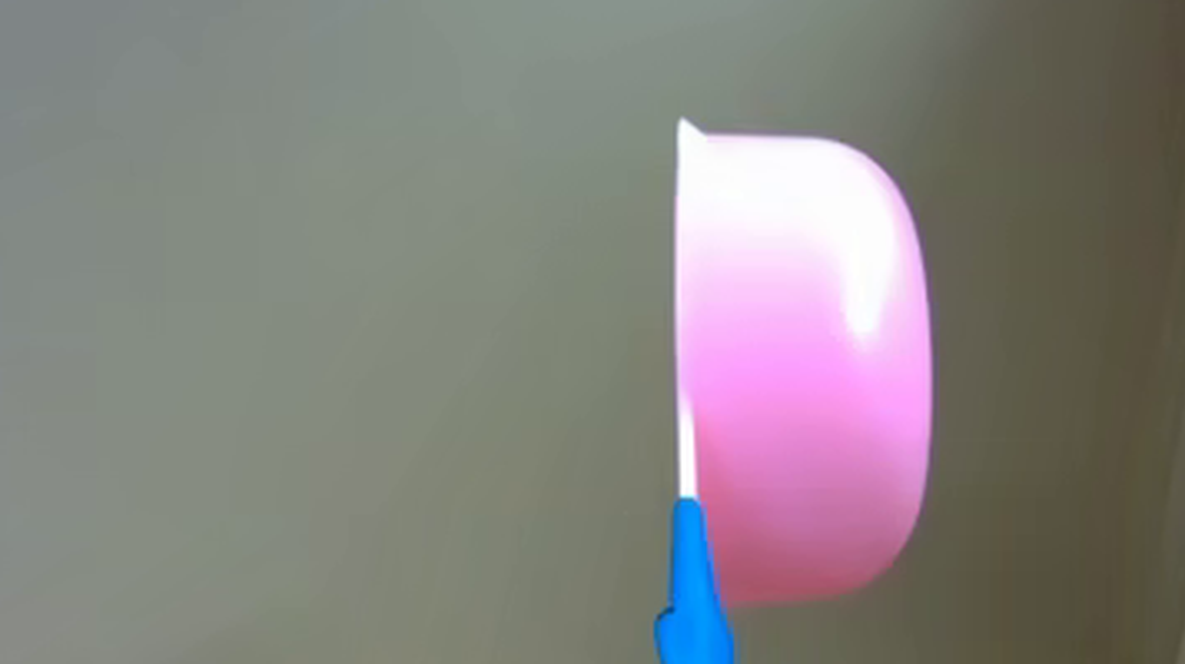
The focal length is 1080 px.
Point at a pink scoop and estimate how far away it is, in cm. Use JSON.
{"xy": [804, 340], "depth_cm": 12.9}
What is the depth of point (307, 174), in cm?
37.2
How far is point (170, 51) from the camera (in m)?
0.339
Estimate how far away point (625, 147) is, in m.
0.416
